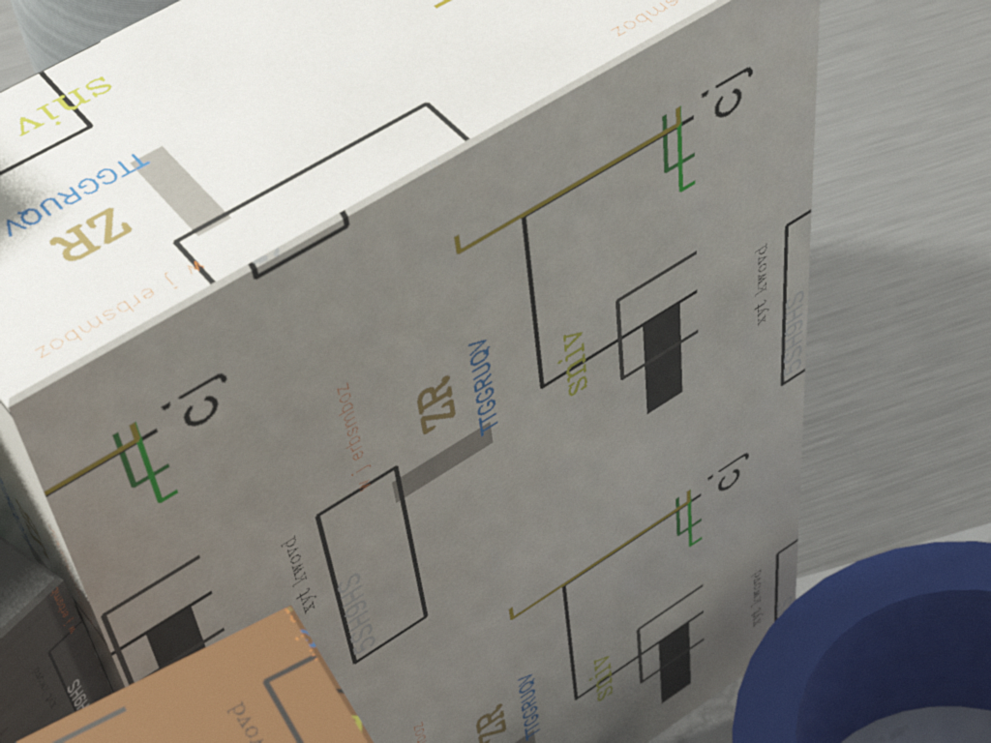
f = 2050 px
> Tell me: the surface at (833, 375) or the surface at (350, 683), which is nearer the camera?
the surface at (350, 683)
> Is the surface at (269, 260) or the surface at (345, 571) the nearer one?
the surface at (269, 260)
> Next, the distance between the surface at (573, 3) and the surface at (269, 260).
7.1cm
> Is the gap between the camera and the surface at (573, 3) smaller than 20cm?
no
